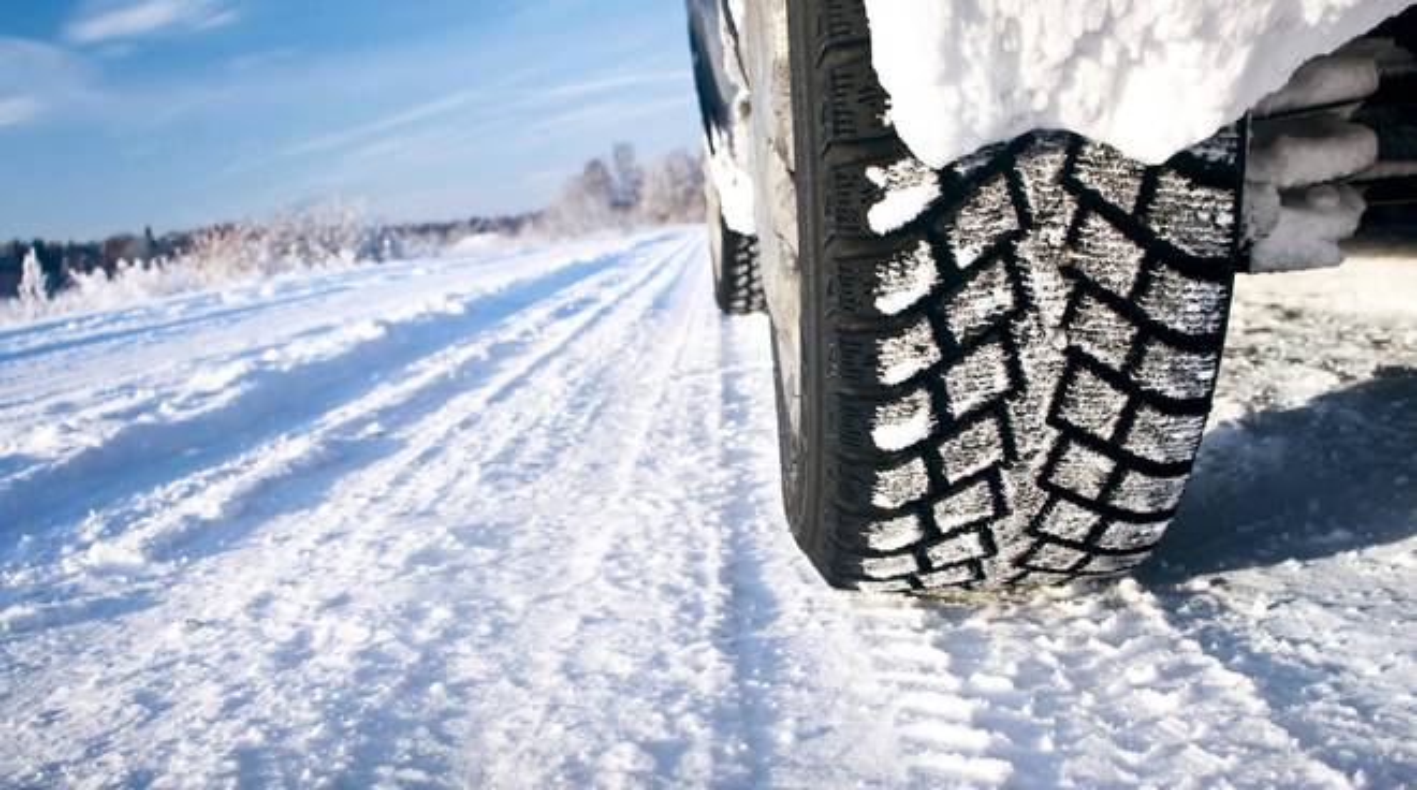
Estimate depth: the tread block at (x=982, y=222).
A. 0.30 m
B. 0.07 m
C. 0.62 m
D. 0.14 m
C. 0.62 m
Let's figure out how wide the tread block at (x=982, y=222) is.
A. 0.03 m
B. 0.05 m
A. 0.03 m
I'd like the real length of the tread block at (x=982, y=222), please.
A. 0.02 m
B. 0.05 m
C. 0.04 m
B. 0.05 m
